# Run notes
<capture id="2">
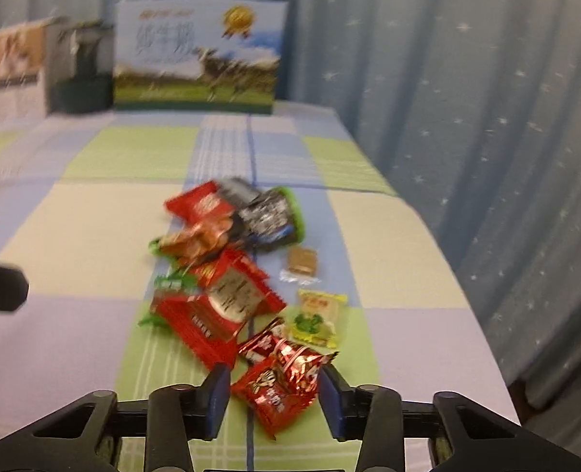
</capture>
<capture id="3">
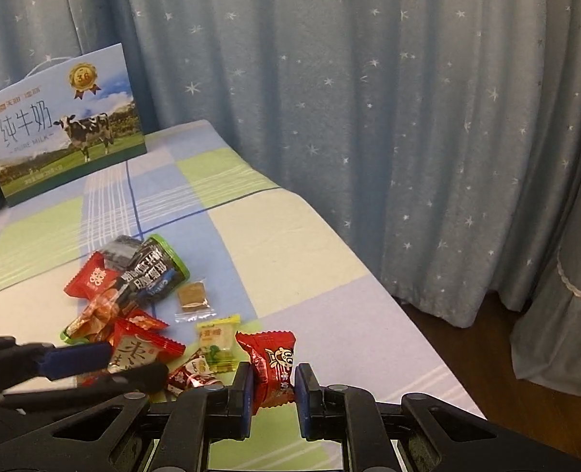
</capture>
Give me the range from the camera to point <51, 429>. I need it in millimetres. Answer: 58 mm
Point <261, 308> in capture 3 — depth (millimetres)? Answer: 267 mm
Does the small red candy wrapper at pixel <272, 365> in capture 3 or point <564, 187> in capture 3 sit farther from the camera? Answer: point <564, 187> in capture 3
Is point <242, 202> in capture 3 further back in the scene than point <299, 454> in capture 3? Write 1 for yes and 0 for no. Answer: 1
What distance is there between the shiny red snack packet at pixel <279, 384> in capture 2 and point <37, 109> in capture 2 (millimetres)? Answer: 655 mm
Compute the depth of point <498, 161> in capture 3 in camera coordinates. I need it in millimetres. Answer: 826 mm
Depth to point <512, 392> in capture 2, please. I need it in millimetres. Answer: 1073 mm
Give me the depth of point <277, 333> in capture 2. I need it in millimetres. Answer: 196 mm
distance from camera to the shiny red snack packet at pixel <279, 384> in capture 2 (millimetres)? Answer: 169 mm
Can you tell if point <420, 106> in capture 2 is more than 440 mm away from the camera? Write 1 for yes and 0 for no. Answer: 1
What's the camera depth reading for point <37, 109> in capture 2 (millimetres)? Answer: 515 mm
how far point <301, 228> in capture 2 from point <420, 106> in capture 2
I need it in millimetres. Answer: 596 mm
